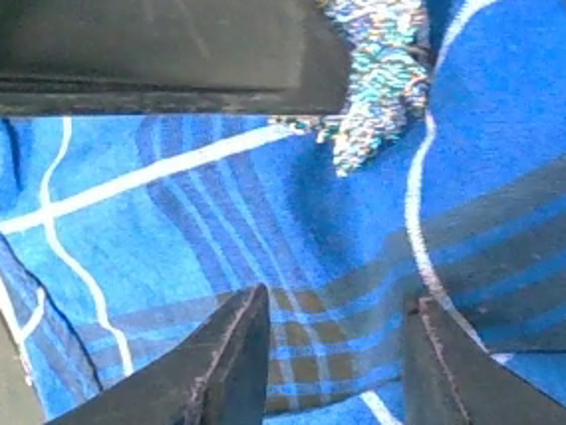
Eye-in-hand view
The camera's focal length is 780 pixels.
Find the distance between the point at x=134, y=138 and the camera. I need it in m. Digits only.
0.21
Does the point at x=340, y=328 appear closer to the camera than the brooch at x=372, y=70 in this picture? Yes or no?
No
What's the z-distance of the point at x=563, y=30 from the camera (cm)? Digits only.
13
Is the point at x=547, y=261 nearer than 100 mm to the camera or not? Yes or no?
No
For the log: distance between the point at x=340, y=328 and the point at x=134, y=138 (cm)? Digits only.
7
